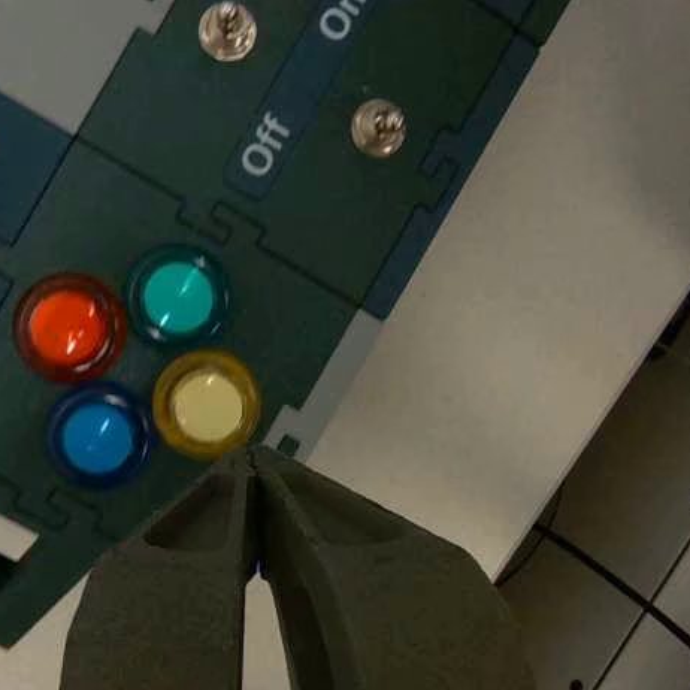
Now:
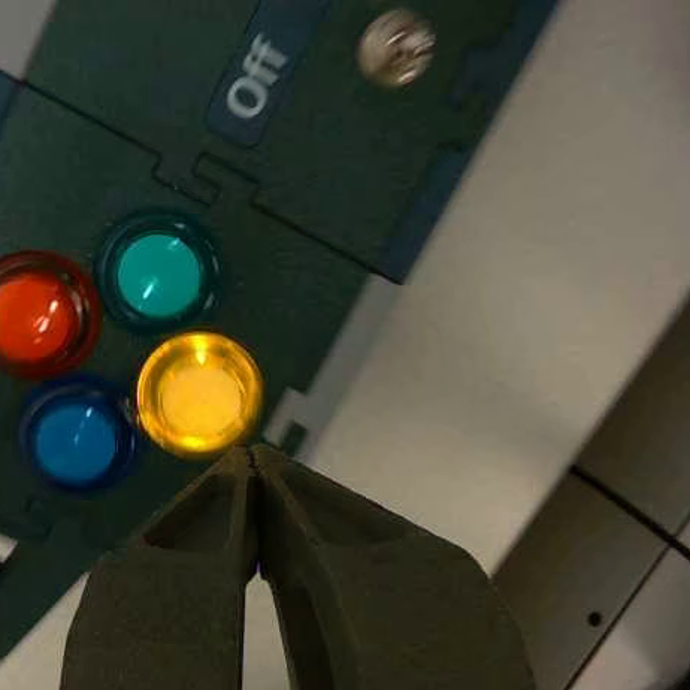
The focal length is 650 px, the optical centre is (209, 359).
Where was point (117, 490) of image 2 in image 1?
[129, 488]
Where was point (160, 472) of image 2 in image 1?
[168, 472]
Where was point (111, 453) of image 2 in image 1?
[127, 452]
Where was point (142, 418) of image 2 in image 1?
[156, 422]
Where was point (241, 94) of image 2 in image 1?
[253, 157]
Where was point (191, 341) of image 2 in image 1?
[202, 357]
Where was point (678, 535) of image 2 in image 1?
[653, 600]
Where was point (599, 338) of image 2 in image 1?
[564, 396]
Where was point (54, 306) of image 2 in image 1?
[87, 321]
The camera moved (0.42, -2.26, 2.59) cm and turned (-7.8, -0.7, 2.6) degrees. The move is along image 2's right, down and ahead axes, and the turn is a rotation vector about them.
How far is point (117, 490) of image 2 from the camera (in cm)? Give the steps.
In image 1: (129, 488)
Lens distortion: small
Corrected for the turn = (129, 488) rotated by (7.8, 0.7, -2.6) degrees = (142, 401)
Shift in y = 401 − 490 = -89 px
Pixels from centre = 401 − 359 = 42 px
Depth = (focal length × move down − pixels from centre × move ahead) ÷ shift = (650 × (-2.26) − 42 × 2.59) ÷ (-89) = (-1469 − 108.78) ÷ (-89) = -1577.78 ÷ (-89) = 17.7 cm
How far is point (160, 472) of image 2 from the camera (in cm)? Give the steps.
In image 1: (168, 472)
Lens distortion: small
Corrected for the turn = (168, 472) rotated by (7.8, 0.7, -2.6) degrees = (180, 384)
Shift in y = 384 − 472 = -88 px
Pixels from centre = 384 − 359 = 25 px
Depth = (focal length × move down − pixels from centre × move ahead) ÷ shift = (650 × (-2.26) − 25 × 2.59) ÷ (-88) = (-1469 − 64.75) ÷ (-88) = -1533.75 ÷ (-88) = 17.4 cm
